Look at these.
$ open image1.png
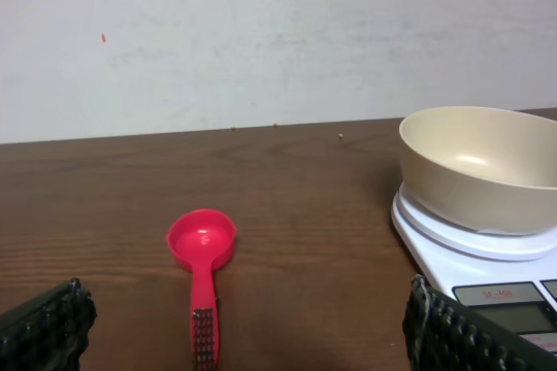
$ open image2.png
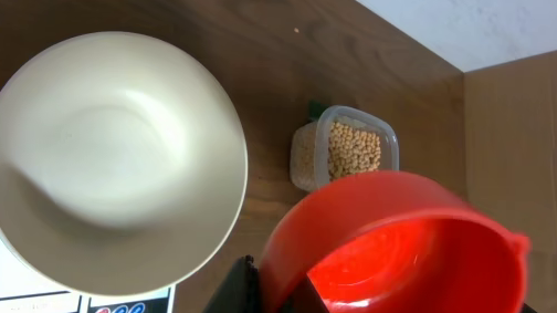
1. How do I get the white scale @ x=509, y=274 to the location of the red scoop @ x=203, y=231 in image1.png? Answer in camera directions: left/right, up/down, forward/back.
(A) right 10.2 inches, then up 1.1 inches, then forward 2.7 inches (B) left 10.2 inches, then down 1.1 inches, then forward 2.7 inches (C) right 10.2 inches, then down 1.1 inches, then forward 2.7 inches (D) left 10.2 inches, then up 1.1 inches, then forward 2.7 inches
(D)
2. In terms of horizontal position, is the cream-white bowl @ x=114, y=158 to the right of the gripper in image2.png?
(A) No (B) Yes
(A)
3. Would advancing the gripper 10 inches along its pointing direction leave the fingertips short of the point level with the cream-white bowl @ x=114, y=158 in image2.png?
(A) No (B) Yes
(A)
